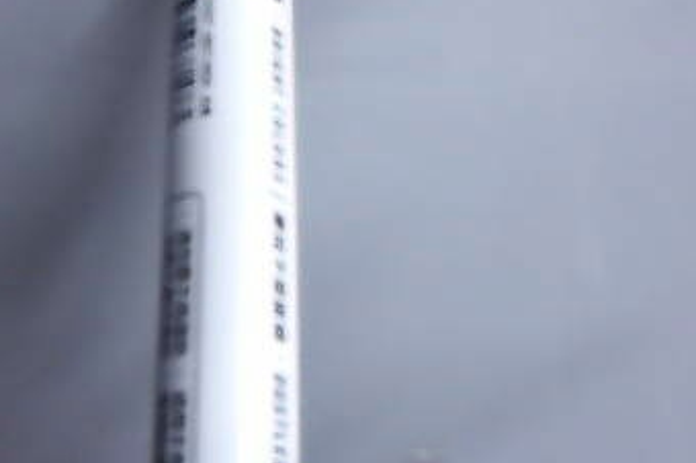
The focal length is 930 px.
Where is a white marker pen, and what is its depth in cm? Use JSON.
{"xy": [226, 380], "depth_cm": 9.4}
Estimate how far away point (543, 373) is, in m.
0.189
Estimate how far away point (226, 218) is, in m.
0.100
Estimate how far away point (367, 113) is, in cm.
16.0
